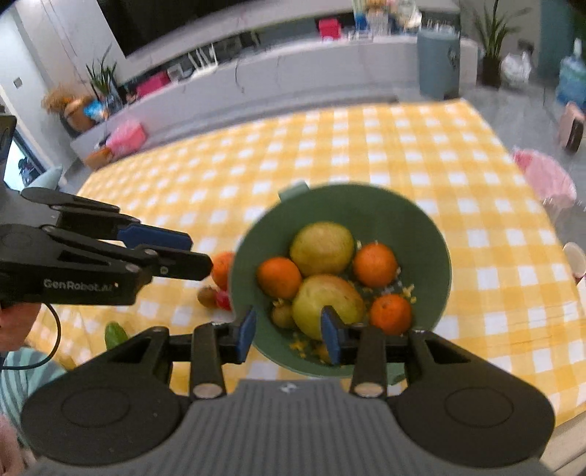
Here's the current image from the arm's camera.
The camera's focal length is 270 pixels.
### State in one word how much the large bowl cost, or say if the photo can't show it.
Unknown

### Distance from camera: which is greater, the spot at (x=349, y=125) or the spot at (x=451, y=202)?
the spot at (x=349, y=125)

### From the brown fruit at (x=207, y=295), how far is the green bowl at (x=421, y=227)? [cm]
25 cm

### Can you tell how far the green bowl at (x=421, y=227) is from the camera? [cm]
24 cm

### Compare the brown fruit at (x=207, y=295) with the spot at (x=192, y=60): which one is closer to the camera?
the brown fruit at (x=207, y=295)

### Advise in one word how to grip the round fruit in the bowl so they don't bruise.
Gently

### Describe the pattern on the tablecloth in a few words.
Yellow and white checks

